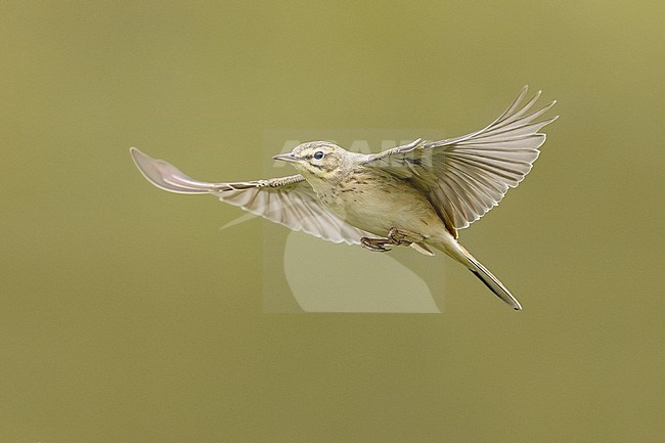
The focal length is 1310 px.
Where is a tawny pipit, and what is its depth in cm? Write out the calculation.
Position in the image: (388, 187)
Edges: (154, 184), (529, 169)
Size in pixels = √((529 − 154)² + (184 − 169)²) = 375 px
Real size ≈ 21.5 cm
Depth = focal length × real size ÷ size in pixels = 1310 × 21.5 ÷ 375 = 75.1 cm
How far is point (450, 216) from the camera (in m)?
0.758
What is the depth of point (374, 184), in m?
0.751
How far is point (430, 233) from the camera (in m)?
0.758
